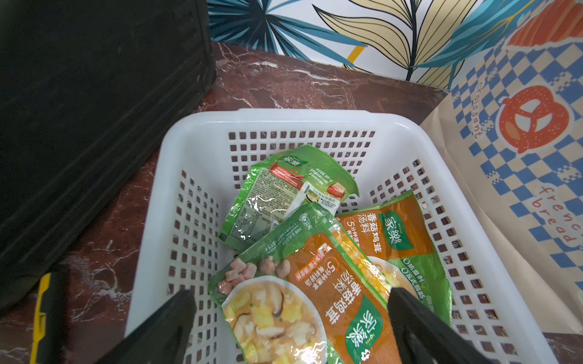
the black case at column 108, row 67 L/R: left
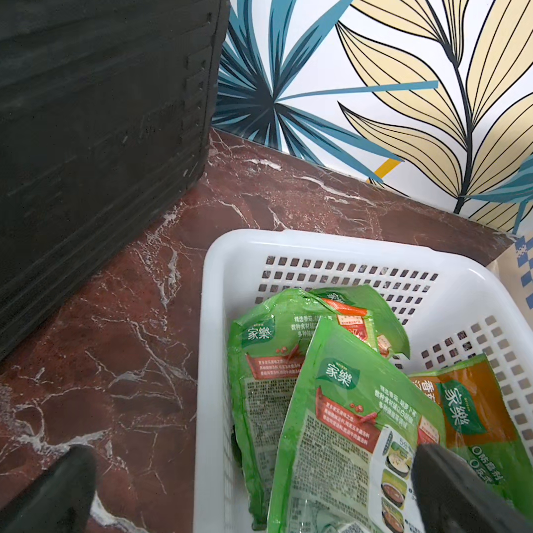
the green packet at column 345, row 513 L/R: right
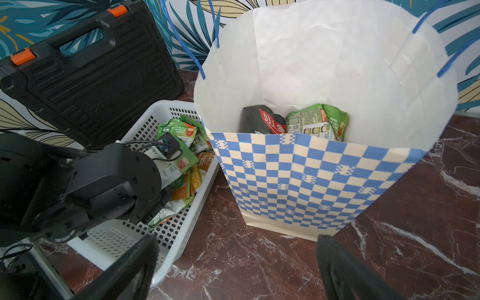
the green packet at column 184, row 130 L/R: left
